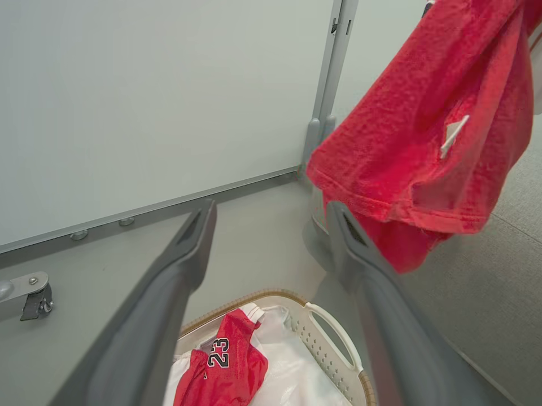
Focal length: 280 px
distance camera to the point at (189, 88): 569 mm.
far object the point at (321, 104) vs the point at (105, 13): The point at (321, 104).
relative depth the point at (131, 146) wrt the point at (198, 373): 218 mm.
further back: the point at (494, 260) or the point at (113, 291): The point at (113, 291).
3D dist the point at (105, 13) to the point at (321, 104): 577 mm.
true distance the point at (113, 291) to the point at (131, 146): 314 mm.
